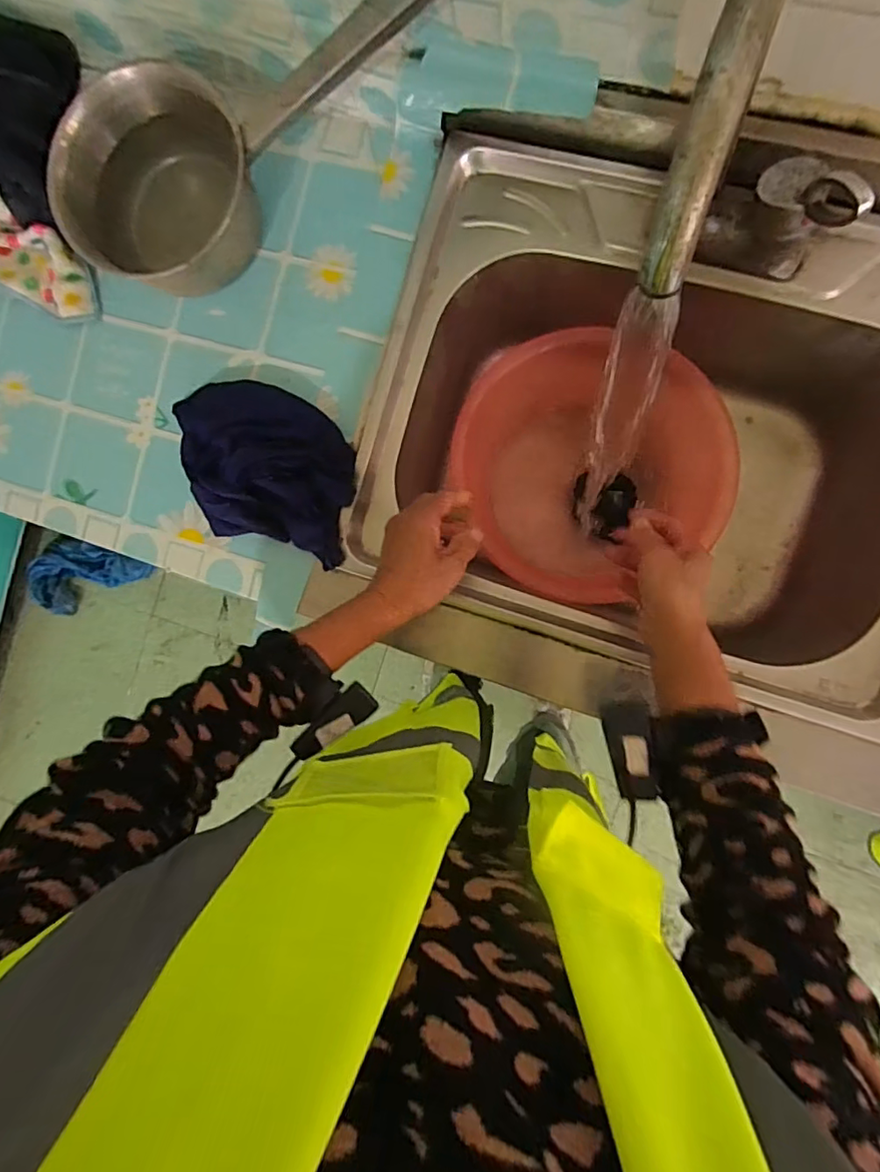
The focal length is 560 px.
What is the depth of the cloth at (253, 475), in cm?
53.8
